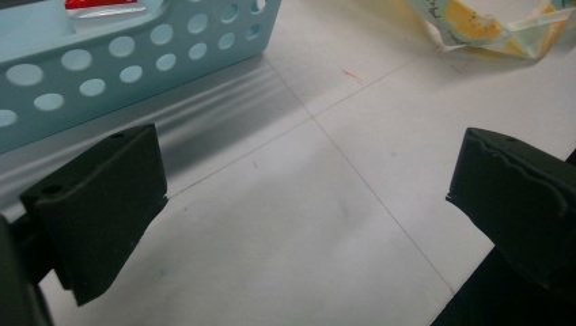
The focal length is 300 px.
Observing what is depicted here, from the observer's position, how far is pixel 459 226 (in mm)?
151

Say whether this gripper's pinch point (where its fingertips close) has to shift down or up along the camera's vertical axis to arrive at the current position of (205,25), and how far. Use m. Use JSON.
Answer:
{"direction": "up", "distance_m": 0.052}

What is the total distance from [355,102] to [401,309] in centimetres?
10.7

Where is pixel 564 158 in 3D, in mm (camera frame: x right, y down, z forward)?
(179, -3, 190)

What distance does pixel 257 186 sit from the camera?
0.135 metres

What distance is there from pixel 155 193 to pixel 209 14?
77 mm

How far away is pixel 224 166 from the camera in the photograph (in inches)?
5.31

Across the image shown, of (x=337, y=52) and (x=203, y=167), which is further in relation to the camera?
(x=337, y=52)

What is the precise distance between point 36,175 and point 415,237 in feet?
0.544

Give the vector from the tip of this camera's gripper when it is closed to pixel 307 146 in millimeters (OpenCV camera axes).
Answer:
(5, -4, 42)

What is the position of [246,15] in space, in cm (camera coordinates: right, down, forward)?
(-1.8, -6.6, 13.1)

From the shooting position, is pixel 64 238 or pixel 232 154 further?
pixel 232 154

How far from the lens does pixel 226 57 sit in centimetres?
14.9

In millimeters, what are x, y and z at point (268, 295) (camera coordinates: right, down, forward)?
(-8, 52, 117)

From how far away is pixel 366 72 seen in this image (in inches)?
7.13

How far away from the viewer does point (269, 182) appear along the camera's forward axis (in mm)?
137

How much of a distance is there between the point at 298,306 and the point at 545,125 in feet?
0.682

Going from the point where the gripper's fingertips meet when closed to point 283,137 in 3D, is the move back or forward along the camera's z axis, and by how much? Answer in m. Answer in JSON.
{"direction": "forward", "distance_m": 0.041}

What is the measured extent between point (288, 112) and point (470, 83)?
13.5 centimetres

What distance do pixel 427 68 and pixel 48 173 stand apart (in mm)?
216

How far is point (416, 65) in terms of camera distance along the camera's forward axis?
195 millimetres

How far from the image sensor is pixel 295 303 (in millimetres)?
118

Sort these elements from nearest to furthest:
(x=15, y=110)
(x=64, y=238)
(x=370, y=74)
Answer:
(x=64, y=238)
(x=15, y=110)
(x=370, y=74)

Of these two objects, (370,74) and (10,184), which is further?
(370,74)

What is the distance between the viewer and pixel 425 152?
166 mm

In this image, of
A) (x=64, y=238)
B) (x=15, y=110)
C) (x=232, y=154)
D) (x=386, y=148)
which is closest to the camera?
(x=64, y=238)

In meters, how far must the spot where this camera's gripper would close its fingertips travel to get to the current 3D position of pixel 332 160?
0.046
